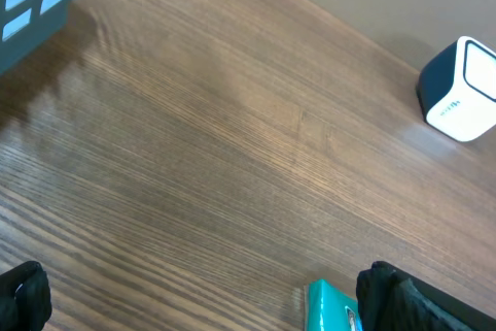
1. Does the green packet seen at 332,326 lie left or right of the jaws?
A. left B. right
B. right
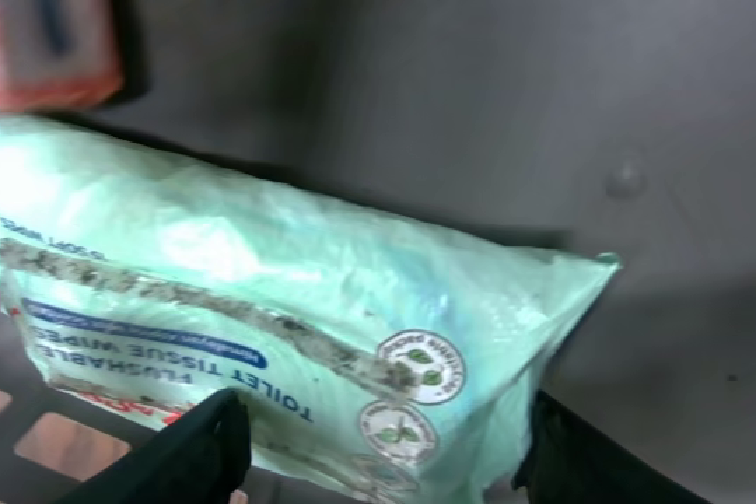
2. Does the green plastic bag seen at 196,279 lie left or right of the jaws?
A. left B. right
A. left
